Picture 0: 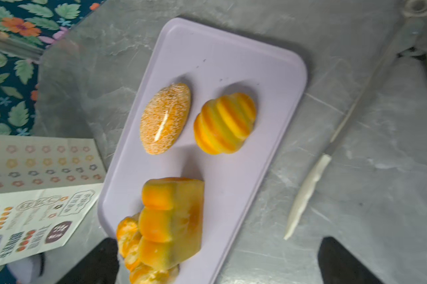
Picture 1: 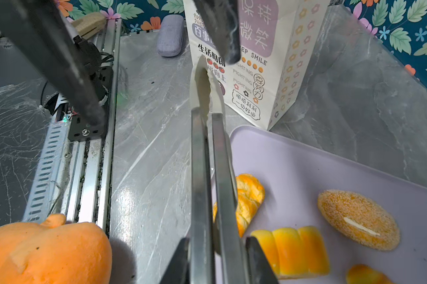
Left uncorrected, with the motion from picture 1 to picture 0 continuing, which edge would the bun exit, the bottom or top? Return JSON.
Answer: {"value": "top"}
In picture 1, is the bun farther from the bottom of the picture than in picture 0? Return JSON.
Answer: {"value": "no"}
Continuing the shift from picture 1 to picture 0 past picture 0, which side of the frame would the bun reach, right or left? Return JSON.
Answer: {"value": "left"}
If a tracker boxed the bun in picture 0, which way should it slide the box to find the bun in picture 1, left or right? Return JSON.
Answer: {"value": "right"}
